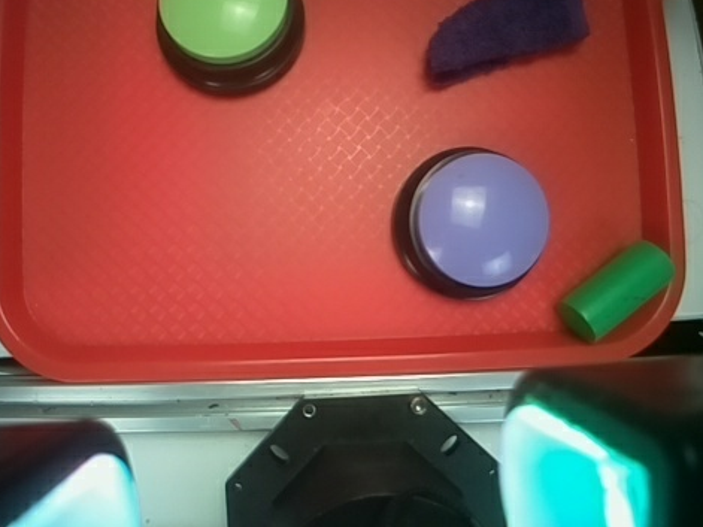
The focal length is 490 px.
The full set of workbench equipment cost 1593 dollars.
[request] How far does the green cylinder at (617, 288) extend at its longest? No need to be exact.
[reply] 71 millimetres
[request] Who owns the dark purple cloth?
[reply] Can't tell from the photo.
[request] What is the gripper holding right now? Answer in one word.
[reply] Nothing
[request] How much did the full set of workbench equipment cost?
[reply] The full set of workbench equipment cost 1593 dollars.
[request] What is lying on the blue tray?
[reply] The tray is red, not blue, and it holds two round buttons, a dark purple cloth and a green cylinder.
